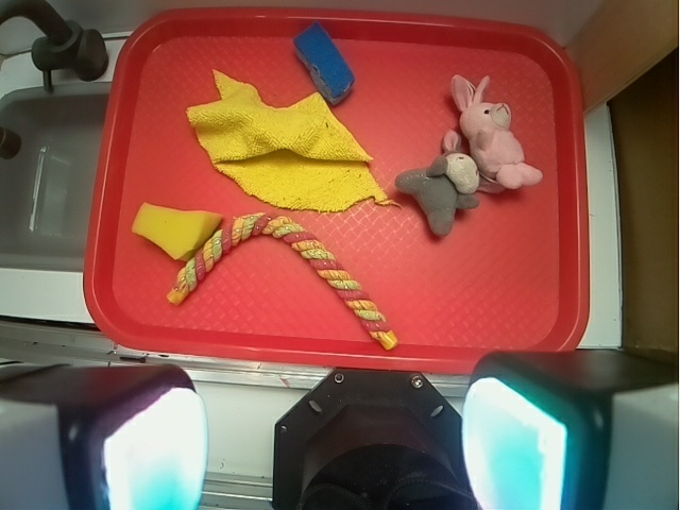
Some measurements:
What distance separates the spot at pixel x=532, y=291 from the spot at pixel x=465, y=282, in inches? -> 2.2
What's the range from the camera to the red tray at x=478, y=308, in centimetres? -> 28.1
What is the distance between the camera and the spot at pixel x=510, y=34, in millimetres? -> 291
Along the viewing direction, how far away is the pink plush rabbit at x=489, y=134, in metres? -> 0.261
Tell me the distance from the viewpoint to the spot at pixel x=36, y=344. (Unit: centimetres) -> 29.1
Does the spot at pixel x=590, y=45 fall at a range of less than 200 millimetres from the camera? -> no
